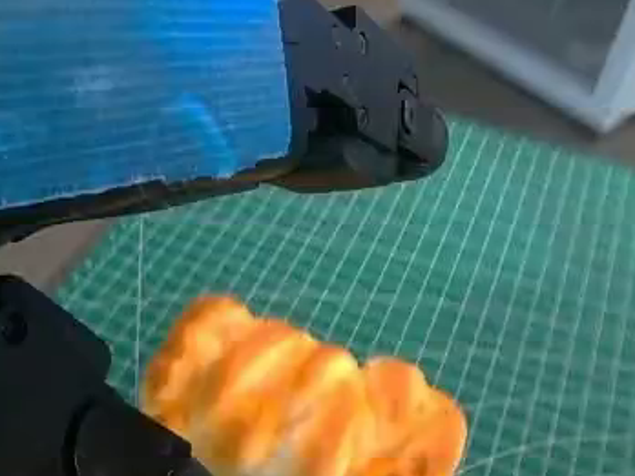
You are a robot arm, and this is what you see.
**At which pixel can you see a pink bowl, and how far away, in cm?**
Not in view

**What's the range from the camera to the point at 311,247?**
Roughly 32.8 centimeters

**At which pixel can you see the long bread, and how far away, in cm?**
309,420, 21.4 centimeters

